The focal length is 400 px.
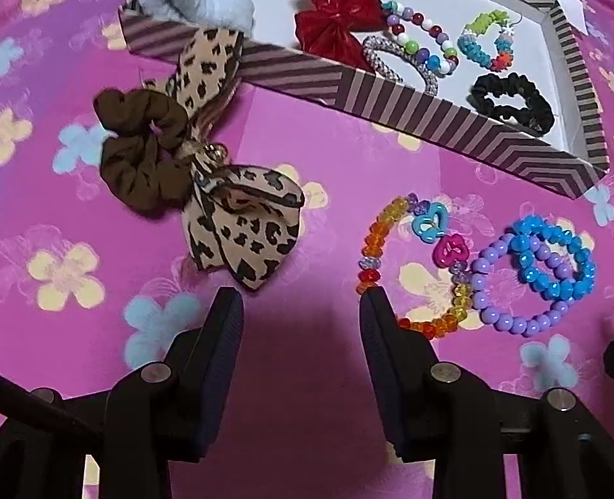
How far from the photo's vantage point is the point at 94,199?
183 mm

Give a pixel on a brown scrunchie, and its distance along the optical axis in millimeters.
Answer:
[142,157], 167 millimeters

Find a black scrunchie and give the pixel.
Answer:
[511,99]

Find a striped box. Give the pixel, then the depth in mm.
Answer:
[438,124], 208 mm

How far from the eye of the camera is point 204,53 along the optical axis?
181 millimetres

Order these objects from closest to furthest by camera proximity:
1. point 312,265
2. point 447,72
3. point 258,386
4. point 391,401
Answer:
1. point 391,401
2. point 258,386
3. point 312,265
4. point 447,72

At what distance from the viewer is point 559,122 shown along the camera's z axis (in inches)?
10.02

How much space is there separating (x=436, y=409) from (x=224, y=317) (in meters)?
0.06

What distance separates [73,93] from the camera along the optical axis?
0.673 ft

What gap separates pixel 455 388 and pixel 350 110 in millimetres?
184

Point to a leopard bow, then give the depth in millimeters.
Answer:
(238, 228), 169 millimeters

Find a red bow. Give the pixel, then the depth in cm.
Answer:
(335, 12), 23.2 cm

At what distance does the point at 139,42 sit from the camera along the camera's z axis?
211 mm

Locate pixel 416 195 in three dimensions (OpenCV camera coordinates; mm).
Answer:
(60, -29, 208)

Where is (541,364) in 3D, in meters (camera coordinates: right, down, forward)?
(0.127, 0.067, 0.184)

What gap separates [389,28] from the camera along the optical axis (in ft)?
0.87

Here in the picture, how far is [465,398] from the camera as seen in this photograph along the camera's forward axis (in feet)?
0.24

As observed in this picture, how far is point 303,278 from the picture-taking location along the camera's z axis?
18.6cm

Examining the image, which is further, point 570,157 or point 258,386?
point 570,157

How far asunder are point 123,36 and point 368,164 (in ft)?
0.64

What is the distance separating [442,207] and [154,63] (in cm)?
20.0

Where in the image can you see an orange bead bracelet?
(380, 267)

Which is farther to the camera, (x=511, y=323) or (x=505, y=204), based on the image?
(x=505, y=204)
